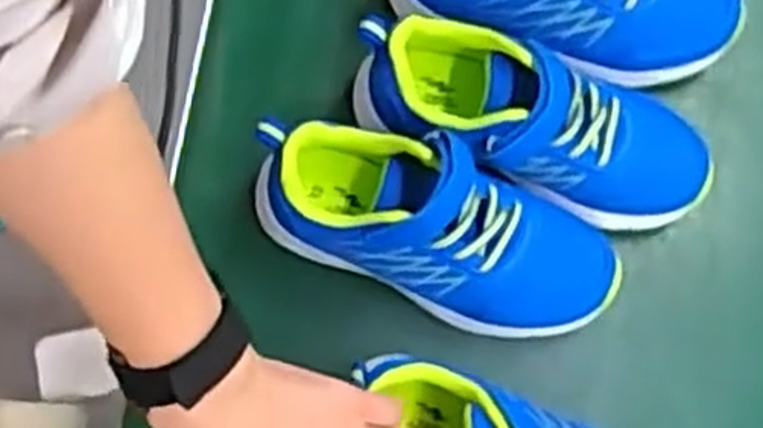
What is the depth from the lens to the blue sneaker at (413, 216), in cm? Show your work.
Edges: (257, 136), (613, 298)
True size parallel to the image plane ≈ 21.5 cm
Apparent size = √((613 - 257)² + (298 - 136)²) = 391 px
Focal length ≈ 1050 px
Distance = focal length · true size / apparent size = 1050 · 21.5 / 391 = 57.7 cm
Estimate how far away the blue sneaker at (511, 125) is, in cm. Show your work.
Edges: (359, 32), (710, 184)
True size parallel to the image plane ≈ 21.8 cm
Apparent size = √((710 - 359)² + (184 - 32)²) = 382 px
Distance = focal length · true size / apparent size = 1050 · 21.8 / 382 = 59.9 cm
